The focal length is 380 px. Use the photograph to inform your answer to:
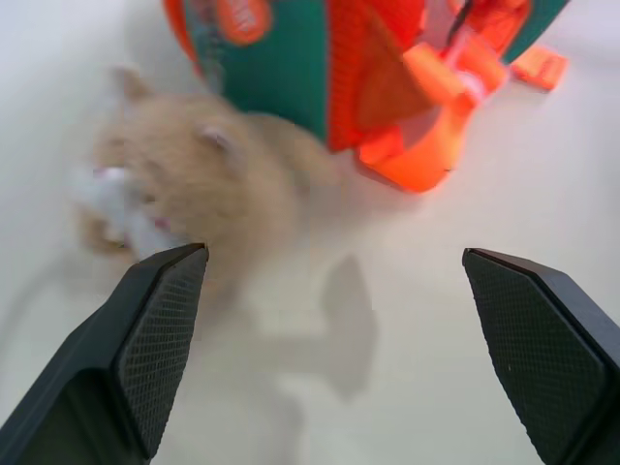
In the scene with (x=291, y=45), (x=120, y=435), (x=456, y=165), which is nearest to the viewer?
(x=120, y=435)

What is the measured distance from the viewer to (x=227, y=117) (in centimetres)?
12.9

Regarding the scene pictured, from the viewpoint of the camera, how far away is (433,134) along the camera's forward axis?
15.5 cm

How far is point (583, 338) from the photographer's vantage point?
62mm

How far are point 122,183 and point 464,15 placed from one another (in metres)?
0.14

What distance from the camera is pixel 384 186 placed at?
18.2 centimetres

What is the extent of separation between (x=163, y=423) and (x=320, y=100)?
116 millimetres

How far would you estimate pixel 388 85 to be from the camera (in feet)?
0.45

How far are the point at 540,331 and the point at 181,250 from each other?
0.08 m

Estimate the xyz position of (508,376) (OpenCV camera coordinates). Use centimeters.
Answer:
(4.3, 3.1, 8.3)

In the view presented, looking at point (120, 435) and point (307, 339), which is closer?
point (120, 435)

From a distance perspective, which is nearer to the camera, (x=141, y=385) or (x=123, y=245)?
(x=141, y=385)

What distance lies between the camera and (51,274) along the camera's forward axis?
0.549ft

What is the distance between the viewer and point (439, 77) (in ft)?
0.46

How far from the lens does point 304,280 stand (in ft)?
0.53

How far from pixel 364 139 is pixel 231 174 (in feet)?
0.22

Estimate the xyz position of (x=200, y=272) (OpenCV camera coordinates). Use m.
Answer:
(-0.029, 0.010, 0.100)

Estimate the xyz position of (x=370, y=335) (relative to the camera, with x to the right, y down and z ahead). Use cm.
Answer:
(2.4, 4.0, 15.2)

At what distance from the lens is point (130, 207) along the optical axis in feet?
0.41

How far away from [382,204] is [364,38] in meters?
0.08

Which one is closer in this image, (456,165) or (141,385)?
(141,385)

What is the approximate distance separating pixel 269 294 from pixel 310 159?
6.0 cm

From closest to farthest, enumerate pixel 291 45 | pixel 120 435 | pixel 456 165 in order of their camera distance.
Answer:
pixel 120 435 < pixel 291 45 < pixel 456 165
